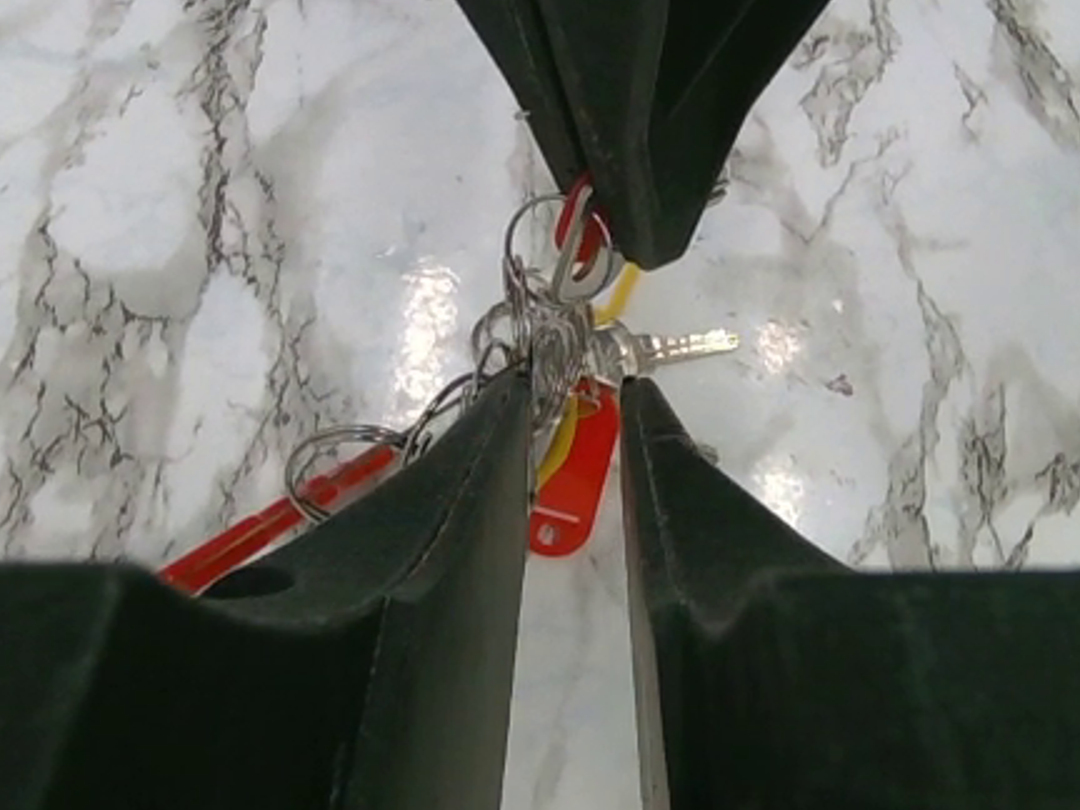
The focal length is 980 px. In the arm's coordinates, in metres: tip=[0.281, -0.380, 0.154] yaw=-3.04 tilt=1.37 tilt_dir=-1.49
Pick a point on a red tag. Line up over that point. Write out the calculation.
Red tag: at (568, 503)
Going straight down, the gripper lands at: (537, 575)
Error right in the image ~ 0.007 m
Error up in the image ~ 0.017 m
Image right, in the arm's axes = (cos(yaw), sin(yaw)) = (cos(-3.04), sin(-3.04)) = (-0.995, -0.101)
Image up, in the arm's axes = (-sin(yaw), cos(yaw)) = (0.101, -0.995)
Move = error right * image right + error up * image up = 0.007 * (-0.995, -0.101) + 0.017 * (0.101, -0.995) = (-0.005, -0.018) m
Goal = tip + move = (0.281, -0.380) + (-0.005, -0.018) = (0.276, -0.398) m
Length of the move = sqrt((-0.005)**2 + (-0.018)**2) = 0.019 m
Lined up before the move (within 0.02 m)? 0.019 < 0.02, so yes
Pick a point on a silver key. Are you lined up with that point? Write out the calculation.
Silver key: at (623, 353)
Going straight down, the gripper lands at: (537, 575)
Error right in the image ~ 0.023 m
Error up in the image ~ 0.064 m
Image right, in the arm's axes = (cos(yaw), sin(yaw)) = (cos(-3.04), sin(-3.04)) = (-0.995, -0.101)
Image up, in the arm's axes = (-sin(yaw), cos(yaw)) = (0.101, -0.995)
Move = error right * image right + error up * image up = 0.023 * (-0.995, -0.101) + 0.064 * (0.101, -0.995) = (-0.016, -0.066) m
Goal = tip + move = (0.281, -0.380) + (-0.016, -0.066) = (0.265, -0.446) m
Length of the move = sqrt((-0.016)**2 + (-0.066)**2) = 0.068 m
Lined up (within 0.02 m)? 0.068 >= 0.02, so no
